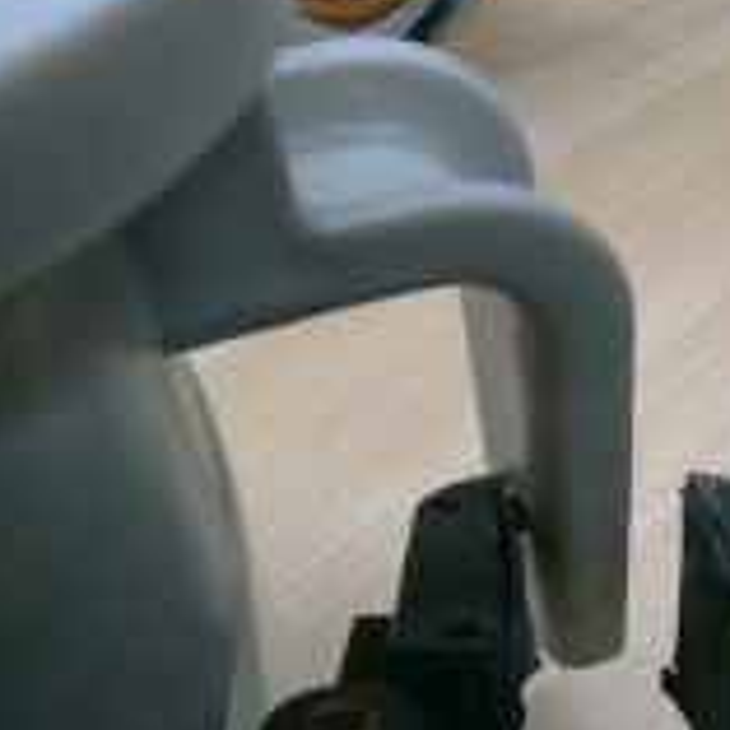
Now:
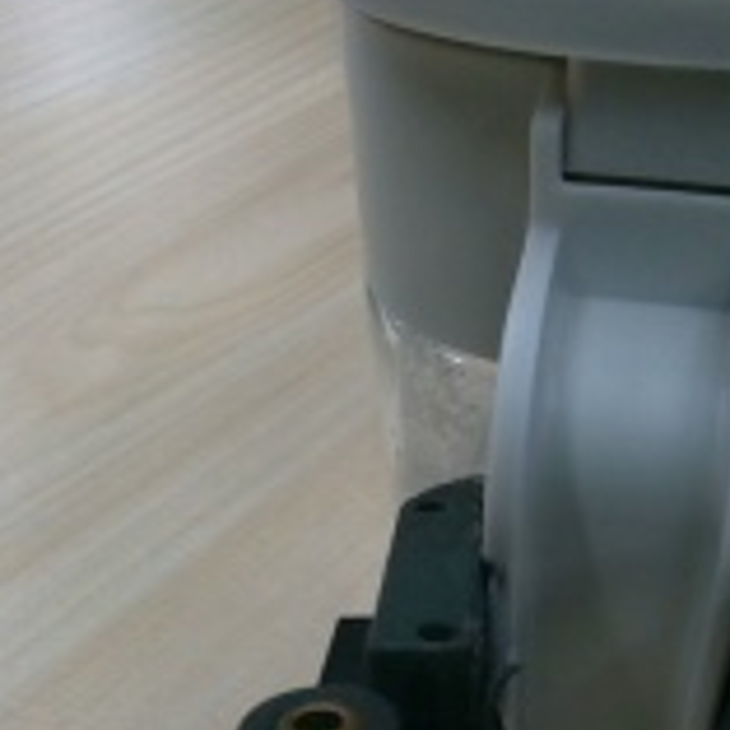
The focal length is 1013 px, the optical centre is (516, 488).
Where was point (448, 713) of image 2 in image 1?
on the gripper
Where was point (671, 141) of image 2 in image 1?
out of view
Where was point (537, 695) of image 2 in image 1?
moved
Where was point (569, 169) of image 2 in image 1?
out of view
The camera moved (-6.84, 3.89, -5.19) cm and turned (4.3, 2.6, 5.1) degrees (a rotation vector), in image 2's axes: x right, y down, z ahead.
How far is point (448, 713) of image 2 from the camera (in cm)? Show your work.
In image 1: it moves with the camera, so can't triangulate
Estimated depth: about 7.4 cm
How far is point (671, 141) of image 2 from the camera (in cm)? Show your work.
In image 1: out of view, so can't triangulate
Estimated depth: about 7.7 cm
